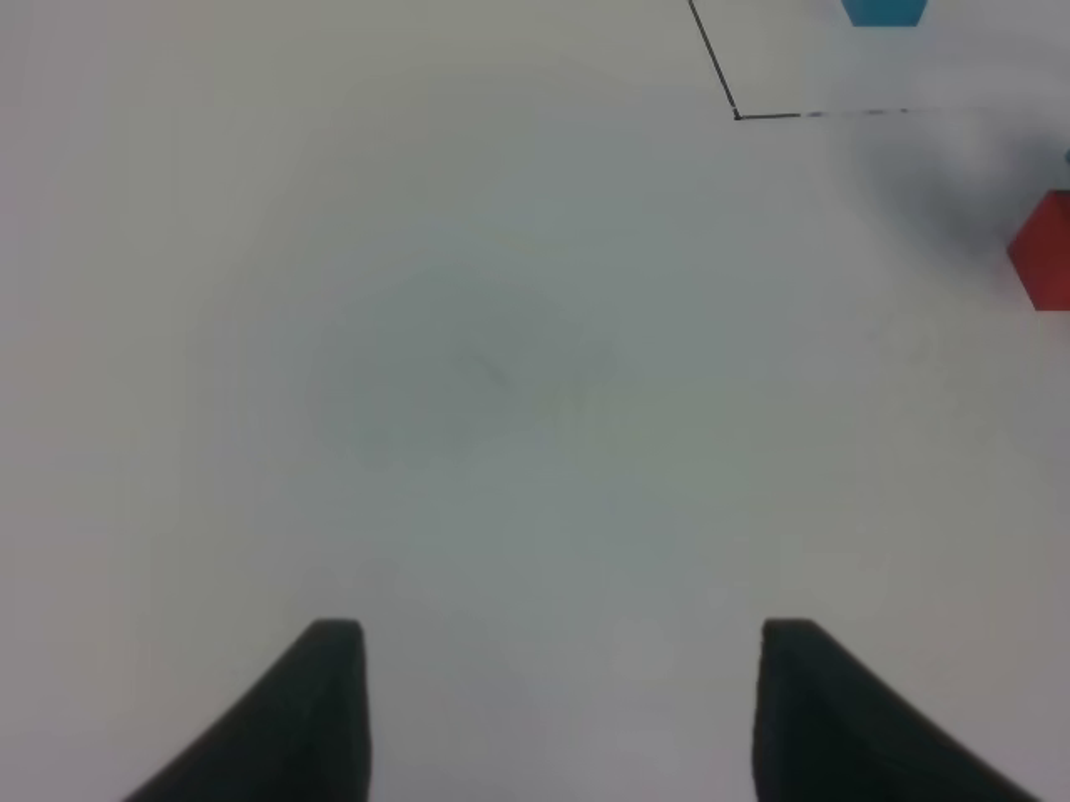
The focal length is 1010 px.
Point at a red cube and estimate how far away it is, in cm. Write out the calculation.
Location: (1045, 251)
Edge pixels: (1039, 204), (1039, 309)
Span in the image = 309 − 204 = 105 px
True span ≈ 4.9 cm
Depth = focal length × true span ÷ span in the image = 1010 × 4.9 ÷ 105 = 47.1 cm
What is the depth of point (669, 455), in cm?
41.7
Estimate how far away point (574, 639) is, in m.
0.369
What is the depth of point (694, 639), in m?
0.372
